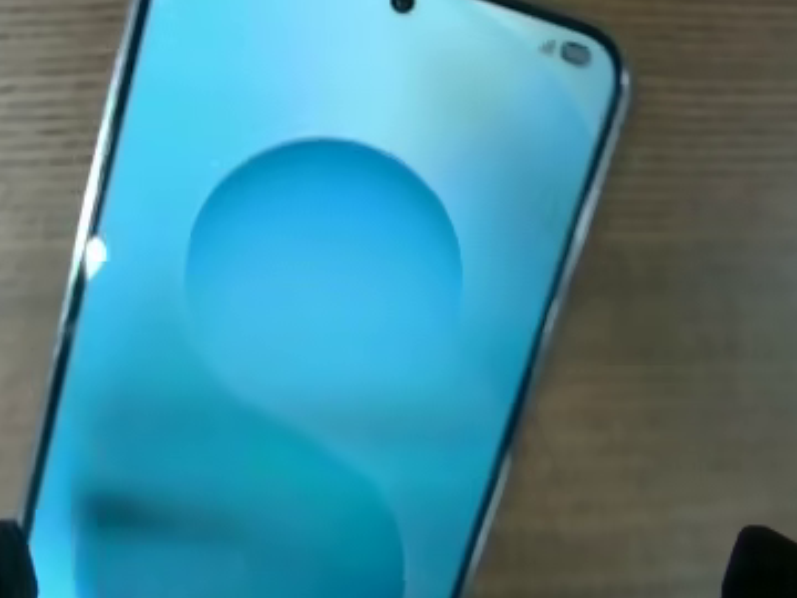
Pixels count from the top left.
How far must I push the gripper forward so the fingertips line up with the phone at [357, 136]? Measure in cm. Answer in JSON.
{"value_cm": 3}
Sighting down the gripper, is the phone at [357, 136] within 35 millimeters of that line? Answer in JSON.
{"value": false}
